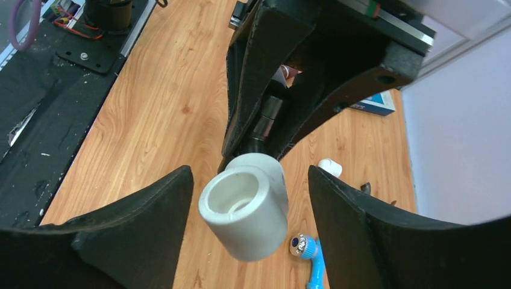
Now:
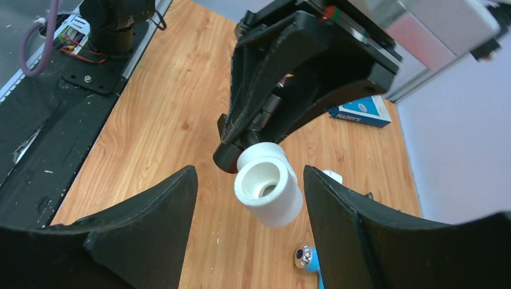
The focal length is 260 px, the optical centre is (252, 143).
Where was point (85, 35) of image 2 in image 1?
[80, 6]
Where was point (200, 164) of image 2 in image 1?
[199, 149]
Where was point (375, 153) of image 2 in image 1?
[376, 142]
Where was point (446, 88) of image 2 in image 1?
[454, 79]
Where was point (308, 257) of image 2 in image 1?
[304, 246]
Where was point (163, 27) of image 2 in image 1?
[162, 3]
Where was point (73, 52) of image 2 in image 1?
[67, 25]
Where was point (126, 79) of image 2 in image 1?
[125, 57]
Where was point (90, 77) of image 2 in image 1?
[86, 55]
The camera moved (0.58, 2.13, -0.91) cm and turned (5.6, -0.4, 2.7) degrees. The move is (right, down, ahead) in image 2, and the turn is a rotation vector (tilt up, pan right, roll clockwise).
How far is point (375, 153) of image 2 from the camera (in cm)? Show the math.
Match in image 1: (376, 142)
Lens distortion: small
Without the rotation = (376, 142) rotated by (-5.6, 0.4, -2.7) degrees = (379, 162)
Parallax in y = 162 - 153 = 9 px, too small to triangulate
Estimated depth ≈ 65.4 cm
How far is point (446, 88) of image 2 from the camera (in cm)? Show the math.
Match in image 1: (454, 79)
Lens distortion: small
Without the rotation = (454, 79) rotated by (-5.6, 0.4, -2.7) degrees = (450, 96)
Parallax in y = 96 - 88 = 8 px, too small to triangulate
Estimated depth ≈ 70.4 cm
